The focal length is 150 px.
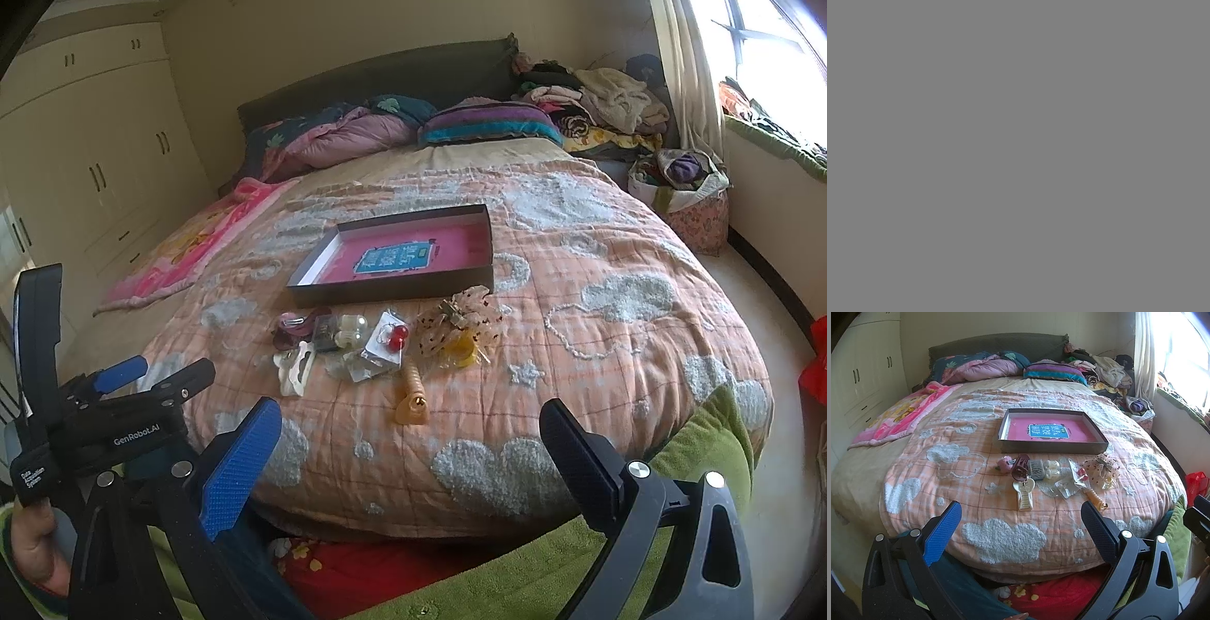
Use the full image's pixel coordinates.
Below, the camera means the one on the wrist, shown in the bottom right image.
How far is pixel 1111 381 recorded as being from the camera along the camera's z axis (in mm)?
1328

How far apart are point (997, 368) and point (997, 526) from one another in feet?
4.642

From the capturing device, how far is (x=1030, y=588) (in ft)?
0.786

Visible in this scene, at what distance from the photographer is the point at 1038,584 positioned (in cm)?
24.3

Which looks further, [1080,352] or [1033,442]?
[1080,352]

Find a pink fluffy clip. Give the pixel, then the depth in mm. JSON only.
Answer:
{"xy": [1003, 465], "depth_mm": 310}

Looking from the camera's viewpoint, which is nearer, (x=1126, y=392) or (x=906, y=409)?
(x=906, y=409)

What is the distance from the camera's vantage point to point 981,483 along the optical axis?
306 millimetres

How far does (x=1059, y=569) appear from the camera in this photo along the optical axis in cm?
23.0

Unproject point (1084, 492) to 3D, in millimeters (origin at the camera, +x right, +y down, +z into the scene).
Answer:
(137, 62, 285)

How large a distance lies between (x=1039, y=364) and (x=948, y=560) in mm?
1494

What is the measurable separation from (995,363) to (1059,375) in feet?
2.079

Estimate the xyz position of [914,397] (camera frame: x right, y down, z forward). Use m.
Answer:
(-1.040, -0.644, 1.043)

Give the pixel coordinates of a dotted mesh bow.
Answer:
(1102,468)

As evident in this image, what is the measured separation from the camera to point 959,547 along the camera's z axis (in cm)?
22.5

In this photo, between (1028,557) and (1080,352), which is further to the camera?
(1080,352)

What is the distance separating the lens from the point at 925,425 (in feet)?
1.754

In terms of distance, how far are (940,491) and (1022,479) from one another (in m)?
0.189

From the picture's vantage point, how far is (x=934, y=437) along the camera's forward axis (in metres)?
0.447
